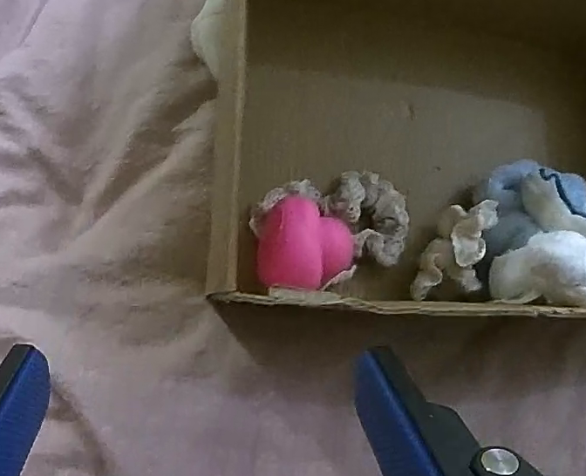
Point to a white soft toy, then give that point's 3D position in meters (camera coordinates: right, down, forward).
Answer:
(549,267), at (0.104, 0.013, 0.200)

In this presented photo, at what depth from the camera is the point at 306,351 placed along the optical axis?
0.247 metres

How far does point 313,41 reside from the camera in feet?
0.967

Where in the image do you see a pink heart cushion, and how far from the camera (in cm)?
(303,243), 22.4 cm

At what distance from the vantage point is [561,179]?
25.6 centimetres

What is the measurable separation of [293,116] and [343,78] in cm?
3.9

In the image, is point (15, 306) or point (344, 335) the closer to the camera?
point (15, 306)

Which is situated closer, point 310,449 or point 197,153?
point 310,449

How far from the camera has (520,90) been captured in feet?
1.053

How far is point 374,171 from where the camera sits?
0.290 metres

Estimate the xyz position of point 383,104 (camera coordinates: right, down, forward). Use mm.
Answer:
(53, -75, 298)

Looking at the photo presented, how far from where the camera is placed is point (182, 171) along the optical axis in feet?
0.912

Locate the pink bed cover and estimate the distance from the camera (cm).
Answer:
(52, 157), 27.1 cm

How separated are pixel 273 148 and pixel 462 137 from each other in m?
0.116

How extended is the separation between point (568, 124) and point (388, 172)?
14.7 centimetres

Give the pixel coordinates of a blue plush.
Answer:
(536,196)

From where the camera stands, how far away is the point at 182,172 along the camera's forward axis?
0.278 metres

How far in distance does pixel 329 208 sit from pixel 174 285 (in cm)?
8.5

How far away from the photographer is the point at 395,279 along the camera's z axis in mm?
278

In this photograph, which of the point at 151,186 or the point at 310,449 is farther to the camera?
the point at 151,186

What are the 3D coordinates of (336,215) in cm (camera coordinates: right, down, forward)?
(2.2, -1.1, 26.9)
